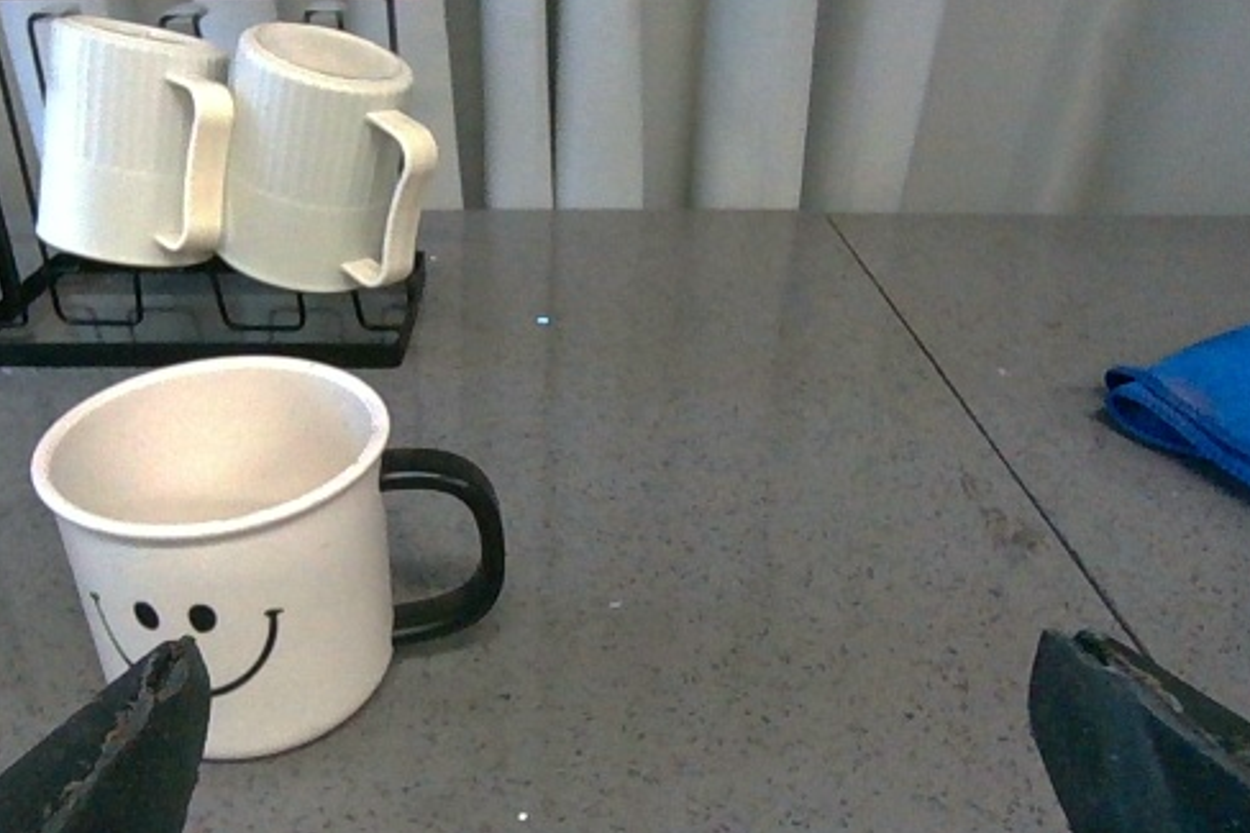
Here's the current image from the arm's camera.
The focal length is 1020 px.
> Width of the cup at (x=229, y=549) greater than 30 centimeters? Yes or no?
no
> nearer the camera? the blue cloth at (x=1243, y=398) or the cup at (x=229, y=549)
the cup
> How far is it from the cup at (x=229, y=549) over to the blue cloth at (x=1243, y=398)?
roughly 416 millimeters
